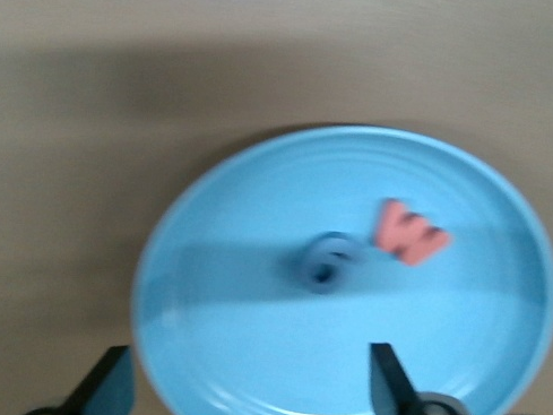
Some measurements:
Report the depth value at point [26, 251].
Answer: Approx. 22.0 cm
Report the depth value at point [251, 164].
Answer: Approx. 18.5 cm
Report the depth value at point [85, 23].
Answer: Approx. 18.0 cm
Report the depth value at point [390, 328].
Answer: Approx. 23.0 cm
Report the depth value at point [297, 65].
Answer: Approx. 18.6 cm
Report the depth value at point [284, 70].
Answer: Approx. 18.7 cm
